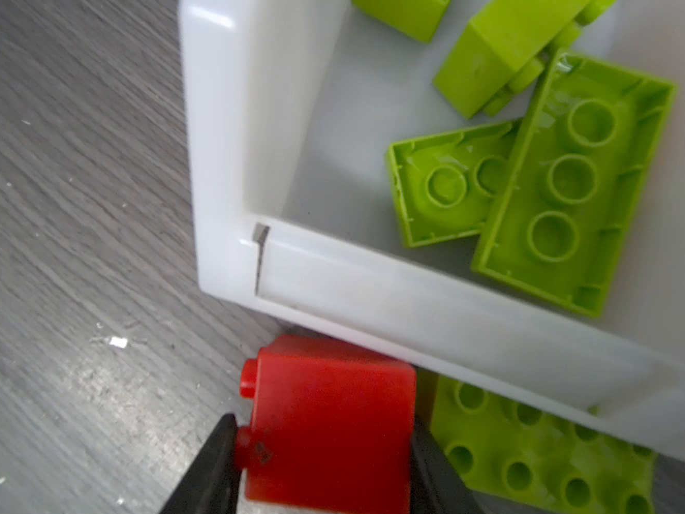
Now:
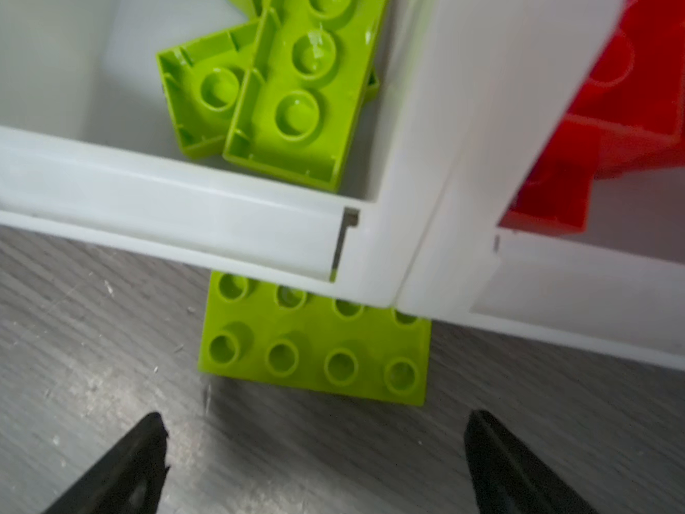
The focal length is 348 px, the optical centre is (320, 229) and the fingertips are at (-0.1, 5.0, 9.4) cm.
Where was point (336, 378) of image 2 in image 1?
[570, 502]
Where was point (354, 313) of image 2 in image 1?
[591, 439]
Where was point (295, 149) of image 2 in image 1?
[549, 268]
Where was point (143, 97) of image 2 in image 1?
[345, 173]
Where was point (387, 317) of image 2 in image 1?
[625, 448]
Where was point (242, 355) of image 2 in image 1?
[480, 467]
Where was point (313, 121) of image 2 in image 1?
[569, 244]
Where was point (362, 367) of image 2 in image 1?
[598, 495]
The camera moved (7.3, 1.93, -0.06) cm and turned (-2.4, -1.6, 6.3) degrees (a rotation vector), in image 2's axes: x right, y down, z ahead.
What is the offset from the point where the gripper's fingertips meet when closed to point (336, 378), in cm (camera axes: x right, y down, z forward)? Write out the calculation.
Same point in image 1: (570, 502)
Lens distortion: small
Without the rotation = (570, 502) rotated by (2.4, 1.6, -6.3) degrees = (605, 456)
Disparity in x = 605 − 336 = 269 px
Pixels from centre = 605 − 320 = 285 px
Depth = (focal length × move right − pixels from centre × move ahead) ÷ disparity = (348 × 7.3 − 285 × (-0.06)) ÷ 269 = (2540.4 − (-17.1)) ÷ 269 = 2557.5 ÷ 269 = 9.5 cm
Right of the camera ≈ 0.5 cm
Down from the camera ≈ 3.8 cm
Offset = (right, down, depth) − fingertips = (0.5, 3.8, 9.5) − (-0.1, 5.0, 9.4) = (0.6, -1.2, 0.1) cm
Between the fingers? maybe
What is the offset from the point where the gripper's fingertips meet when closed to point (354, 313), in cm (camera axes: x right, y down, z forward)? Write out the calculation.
Same point in image 1: (591, 439)
Lens distortion: small
Without the rotation = (591, 439) rotated by (2.4, 1.6, -6.3) degrees = (621, 393)
Disparity in x = 621 − 354 = 267 px
Pixels from centre = 621 − 320 = 301 px
Depth = (focal length × move right − pixels from centre × move ahead) ÷ disparity = (348 × 7.3 − 301 × (-0.06)) ÷ 267 = (2540.4 − (-18.06)) ÷ 267 = 2558.46 ÷ 267 = 9.6 cm
Right of the camera = (x − centre x) × depth ÷ focal length = (354 − 320) × 9.6 ÷ 348 = 0.9 cm
Down from the camera = (y − centre y) × depth ÷ focal length = (313 − 229) × 9.6 ÷ 348 = 2.3 cm
Offset = (right, down, depth) − fingertips = (0.9, 2.3, 9.6) − (-0.1, 5.0, 9.4) = (1.0, -2.7, 0.2) cm
Between the fingers? no
